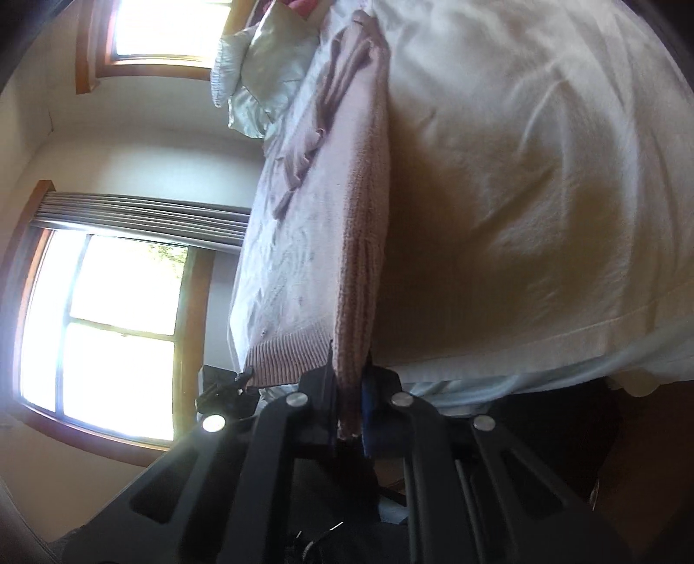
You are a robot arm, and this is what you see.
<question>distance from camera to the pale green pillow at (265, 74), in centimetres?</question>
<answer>Close to 81.8 cm.</answer>
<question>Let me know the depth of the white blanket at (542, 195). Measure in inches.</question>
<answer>The white blanket at (542, 195) sits about 4.1 in away.</answer>
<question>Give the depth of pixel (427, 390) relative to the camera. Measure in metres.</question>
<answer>I'd say 0.165 m.</answer>
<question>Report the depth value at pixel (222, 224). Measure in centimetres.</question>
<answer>Approximately 159.2 cm.</answer>
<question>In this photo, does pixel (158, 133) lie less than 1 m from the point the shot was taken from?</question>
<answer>No</answer>
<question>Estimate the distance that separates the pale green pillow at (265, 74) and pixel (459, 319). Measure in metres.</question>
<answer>Just about 1.191 m.</answer>
